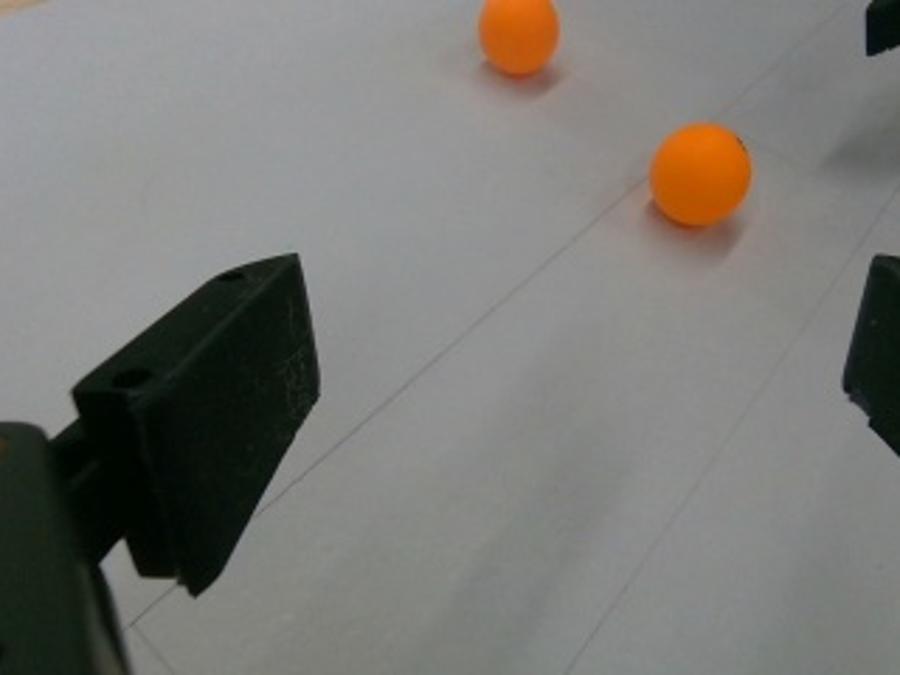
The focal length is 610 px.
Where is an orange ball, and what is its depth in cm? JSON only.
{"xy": [701, 167], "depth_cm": 23.1}
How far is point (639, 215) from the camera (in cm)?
26.2
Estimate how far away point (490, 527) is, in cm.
17.7
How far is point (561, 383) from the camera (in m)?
0.208
